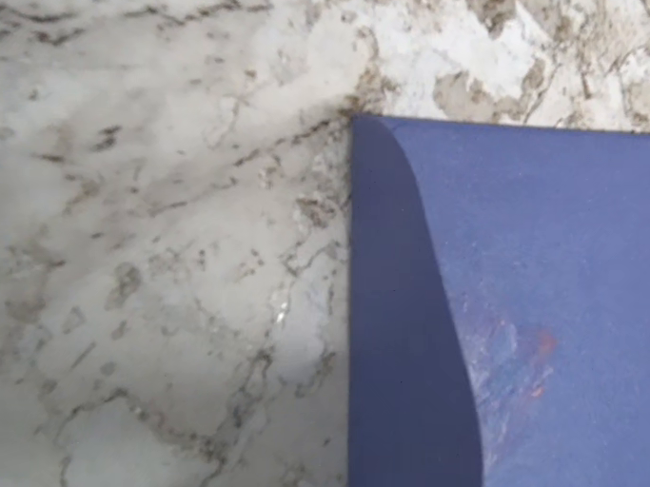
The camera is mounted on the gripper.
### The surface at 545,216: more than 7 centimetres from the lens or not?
Yes.

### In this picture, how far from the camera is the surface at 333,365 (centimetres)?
12 centimetres.

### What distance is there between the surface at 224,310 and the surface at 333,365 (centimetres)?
2 centimetres.

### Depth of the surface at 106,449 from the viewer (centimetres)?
11 centimetres.

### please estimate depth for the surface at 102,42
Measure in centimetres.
11 centimetres.

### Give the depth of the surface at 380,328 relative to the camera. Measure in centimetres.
11 centimetres.

